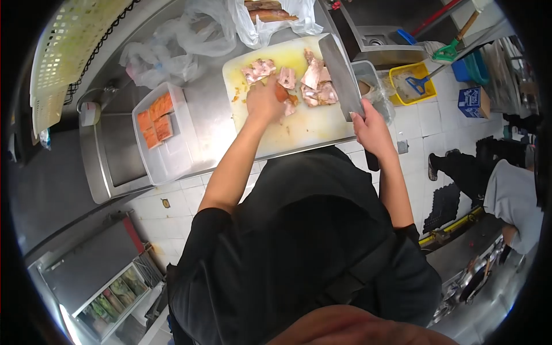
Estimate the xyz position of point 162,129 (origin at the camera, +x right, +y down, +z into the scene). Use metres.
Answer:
(-0.437, -0.141, 0.552)

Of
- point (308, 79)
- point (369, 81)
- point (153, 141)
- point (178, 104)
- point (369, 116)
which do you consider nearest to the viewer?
point (369, 116)

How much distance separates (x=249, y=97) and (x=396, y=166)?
38.6 cm

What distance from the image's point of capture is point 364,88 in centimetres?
81.7

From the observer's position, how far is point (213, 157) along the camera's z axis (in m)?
0.627

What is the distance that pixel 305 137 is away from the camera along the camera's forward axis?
51.6 cm

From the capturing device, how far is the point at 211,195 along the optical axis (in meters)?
0.354

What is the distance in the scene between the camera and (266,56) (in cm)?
48.4

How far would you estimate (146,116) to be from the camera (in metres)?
0.520

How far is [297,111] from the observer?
20.00 inches

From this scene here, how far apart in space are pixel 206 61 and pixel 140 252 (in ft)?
8.582

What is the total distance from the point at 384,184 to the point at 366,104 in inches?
6.77

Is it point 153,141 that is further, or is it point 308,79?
point 153,141

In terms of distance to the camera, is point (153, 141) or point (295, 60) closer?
point (295, 60)

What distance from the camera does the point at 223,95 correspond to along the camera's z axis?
0.558 meters

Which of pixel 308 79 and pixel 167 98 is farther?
pixel 167 98

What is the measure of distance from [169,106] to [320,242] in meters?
0.634

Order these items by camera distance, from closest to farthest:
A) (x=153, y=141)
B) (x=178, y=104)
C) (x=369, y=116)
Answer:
(x=369, y=116), (x=178, y=104), (x=153, y=141)

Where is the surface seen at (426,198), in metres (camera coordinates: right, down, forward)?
(1.452, 0.312, 1.260)

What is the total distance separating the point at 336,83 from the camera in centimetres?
35.9

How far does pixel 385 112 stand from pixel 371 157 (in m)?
0.621

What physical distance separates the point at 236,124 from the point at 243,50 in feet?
0.933

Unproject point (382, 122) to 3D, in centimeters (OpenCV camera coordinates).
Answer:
(20.9, -8.9, 30.6)
